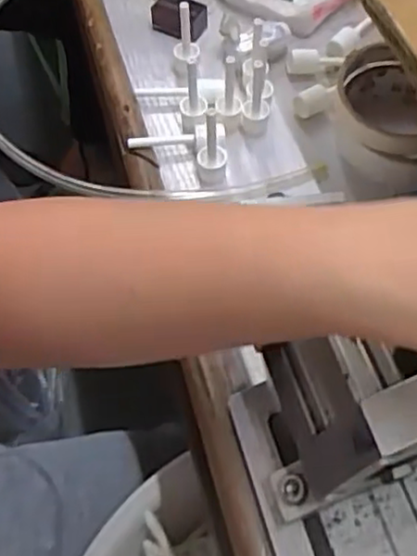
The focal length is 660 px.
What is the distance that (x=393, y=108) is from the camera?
463 mm

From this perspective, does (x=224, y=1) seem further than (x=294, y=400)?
Yes

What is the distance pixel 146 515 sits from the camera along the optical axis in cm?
51.8

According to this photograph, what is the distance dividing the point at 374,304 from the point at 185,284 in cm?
6.9

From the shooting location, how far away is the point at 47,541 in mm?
509

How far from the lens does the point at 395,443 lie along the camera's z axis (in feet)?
0.846

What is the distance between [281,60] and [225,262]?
0.993 feet

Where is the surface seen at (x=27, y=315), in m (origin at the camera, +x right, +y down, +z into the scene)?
(-0.070, 0.012, 0.269)

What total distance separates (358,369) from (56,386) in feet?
1.947

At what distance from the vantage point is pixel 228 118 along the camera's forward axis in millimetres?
438

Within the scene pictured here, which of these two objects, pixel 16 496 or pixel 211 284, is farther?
pixel 16 496

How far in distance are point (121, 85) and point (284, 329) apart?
284mm

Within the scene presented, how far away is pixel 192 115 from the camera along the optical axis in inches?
17.16

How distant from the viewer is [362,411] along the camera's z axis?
266 mm

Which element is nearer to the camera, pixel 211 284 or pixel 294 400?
pixel 211 284

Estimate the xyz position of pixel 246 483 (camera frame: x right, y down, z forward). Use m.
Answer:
(0.019, 0.092, 0.345)

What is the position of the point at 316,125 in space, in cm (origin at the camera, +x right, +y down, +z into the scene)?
(7.8, -11.0, 45.9)

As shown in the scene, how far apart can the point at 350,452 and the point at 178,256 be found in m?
0.103

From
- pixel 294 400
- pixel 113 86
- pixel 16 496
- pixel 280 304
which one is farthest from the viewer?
pixel 16 496

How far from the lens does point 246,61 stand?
0.451 m

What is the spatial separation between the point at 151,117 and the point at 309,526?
0.903ft

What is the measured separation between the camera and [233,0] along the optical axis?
1.632 ft

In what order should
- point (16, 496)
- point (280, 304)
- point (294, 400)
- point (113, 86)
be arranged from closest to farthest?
point (280, 304) < point (294, 400) < point (113, 86) < point (16, 496)
